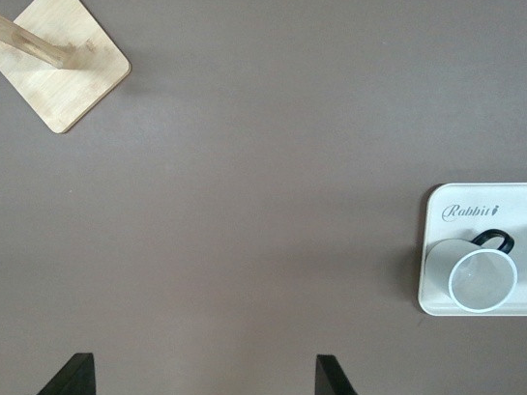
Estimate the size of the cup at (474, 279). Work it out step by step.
Physical size ~ 10.6 cm
Endpoints: (465, 241), (482, 312)
Size in the image = sqrt((482 - 465)**2 + (312 - 241)**2) = 73 px
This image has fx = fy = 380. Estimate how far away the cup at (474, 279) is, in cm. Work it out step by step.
Depth = focal length * physical size / size in the image = 380 * 10.6 / 73 = 55.2 cm
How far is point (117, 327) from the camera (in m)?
0.66
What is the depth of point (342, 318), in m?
0.64
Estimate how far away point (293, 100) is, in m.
0.57
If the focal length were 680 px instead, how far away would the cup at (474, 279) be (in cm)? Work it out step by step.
Depth = focal length * physical size / size in the image = 680 * 10.6 / 73 = 98.7 cm
